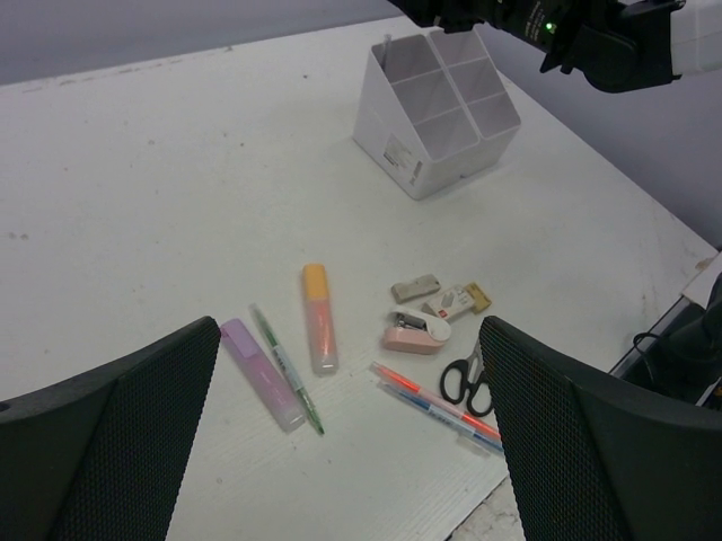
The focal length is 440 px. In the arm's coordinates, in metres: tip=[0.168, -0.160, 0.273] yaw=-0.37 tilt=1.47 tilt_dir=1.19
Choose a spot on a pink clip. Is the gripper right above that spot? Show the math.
Pink clip: pixel (417, 331)
Where the gripper would land: (290, 490)
Gap right in the image ≈ 0.111 m
Gap up in the image ≈ 0.146 m
Image right, in the arm's axes = (cos(yaw), sin(yaw)) = (cos(-0.37), sin(-0.37)) = (0.932, -0.362)
Image up, in the arm's axes = (-sin(yaw), cos(yaw)) = (0.362, 0.932)
Move = gap right × image right + gap up × image up = 0.111 × (0.932, -0.362) + 0.146 × (0.362, 0.932) = (0.156, 0.096) m
Target = tip + move = (0.168, -0.160) + (0.156, 0.096) = (0.324, -0.064) m
Length of the move = √(0.156² + 0.096²) = 0.183 m
Lined up (within 0.02 m)? 0.183 ≥ 0.02, so no
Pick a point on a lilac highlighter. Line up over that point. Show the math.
Lilac highlighter: pixel (262, 373)
Where the gripper would land: (290, 490)
Gap right in the image ≈ -0.036 m
Gap up in the image ≈ 0.092 m
Image right, in the arm's axes = (cos(yaw), sin(yaw)) = (cos(-0.37), sin(-0.37)) = (0.932, -0.362)
Image up, in the arm's axes = (-sin(yaw), cos(yaw)) = (0.362, 0.932)
Move = gap right × image right + gap up × image up = -0.036 × (0.932, -0.362) + 0.092 × (0.362, 0.932) = (0.000, 0.099) m
Target = tip + move = (0.168, -0.160) + (0.000, 0.099) = (0.168, -0.061) m
Length of the move = √(0.000² + 0.099²) = 0.099 m
Lined up before moving (within 0.02 m)? 0.099 ≥ 0.02, so no
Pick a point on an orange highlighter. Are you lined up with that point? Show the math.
Orange highlighter: pixel (318, 318)
Where the gripper would land: (290, 490)
Gap right in the image ≈ 0.011 m
Gap up in the image ≈ 0.154 m
Image right, in the arm's axes = (cos(yaw), sin(yaw)) = (cos(-0.37), sin(-0.37)) = (0.932, -0.362)
Image up, in the arm's axes = (-sin(yaw), cos(yaw)) = (0.362, 0.932)
Move = gap right × image right + gap up × image up = 0.011 × (0.932, -0.362) + 0.154 × (0.362, 0.932) = (0.066, 0.140) m
Target = tip + move = (0.168, -0.160) + (0.066, 0.140) = (0.234, -0.020) m
Length of the move = √(0.066² + 0.140²) = 0.155 m
Lined up (within 0.02 m)? 0.155 ≥ 0.02, so no
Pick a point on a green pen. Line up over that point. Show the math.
Green pen: pixel (288, 371)
Where the gripper would land: (290, 490)
Gap right in the image ≈ -0.013 m
Gap up in the image ≈ 0.099 m
Image right, in the arm's axes = (cos(yaw), sin(yaw)) = (cos(-0.37), sin(-0.37)) = (0.932, -0.362)
Image up, in the arm's axes = (-sin(yaw), cos(yaw)) = (0.362, 0.932)
Move = gap right × image right + gap up × image up = -0.013 × (0.932, -0.362) + 0.099 × (0.362, 0.932) = (0.024, 0.097) m
Target = tip + move = (0.168, -0.160) + (0.024, 0.097) = (0.192, -0.063) m
Length of the move = √(0.024² + 0.097²) = 0.100 m
Lined up before moving (within 0.02 m)? 0.100 ≥ 0.02, so no
